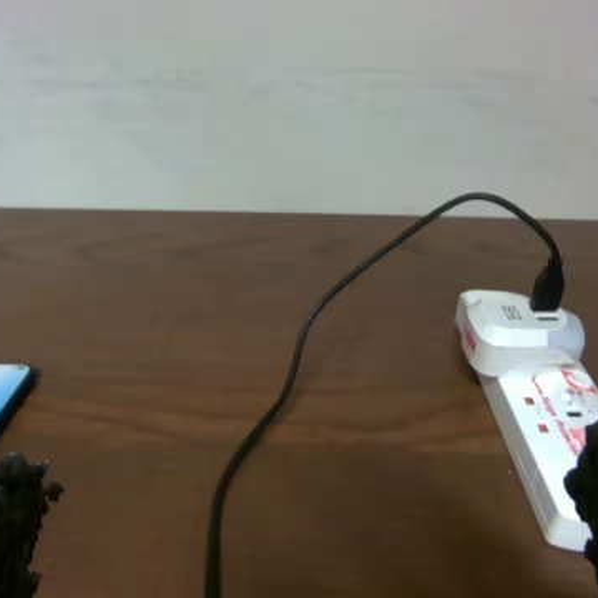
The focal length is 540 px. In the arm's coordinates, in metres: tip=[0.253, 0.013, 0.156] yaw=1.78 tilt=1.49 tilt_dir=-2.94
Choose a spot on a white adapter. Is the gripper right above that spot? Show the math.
White adapter: pixel (522, 343)
Going straight down, the gripper lands: below the picture
Error right in the picture ~ 0.145 m
Error up in the picture ~ 0.214 m
Picture right, in the arm's axes = (cos(yaw), sin(yaw)) = (cos(1.78), sin(1.78)) = (-0.208, 0.978)
Picture up, in the arm's axes = (-sin(yaw), cos(yaw)) = (-0.978, -0.208)
Move = error right * picture right + error up * picture up = 0.145 * (-0.208, 0.978) + 0.214 * (-0.978, -0.208) = (-0.239, 0.097) m
New position = tip + move = (0.253, 0.013) + (-0.239, 0.097) = (0.014, 0.110) m
Length of the move = sqrt((-0.239)**2 + 0.097**2) = 0.258 m
Lined up (within 0.02 m)? 0.258 >= 0.02, so no
